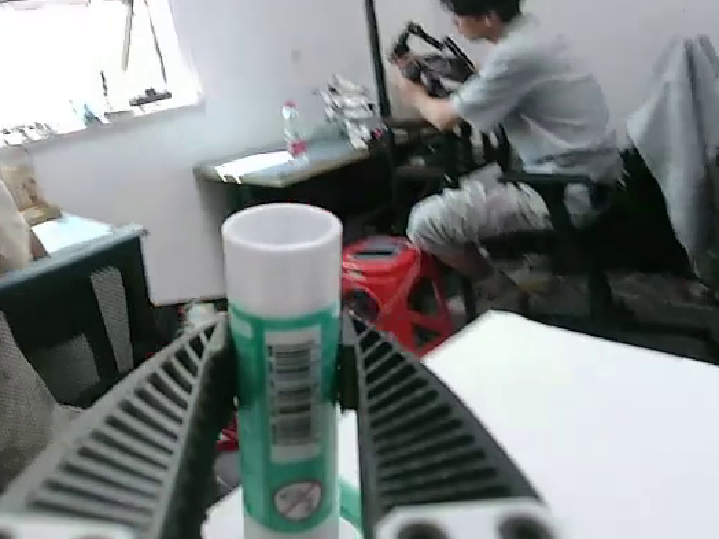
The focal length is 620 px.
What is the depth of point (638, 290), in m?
2.400
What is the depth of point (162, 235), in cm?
251.0
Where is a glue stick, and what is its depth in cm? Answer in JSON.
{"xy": [284, 361], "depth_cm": 11.3}
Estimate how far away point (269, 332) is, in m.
0.111
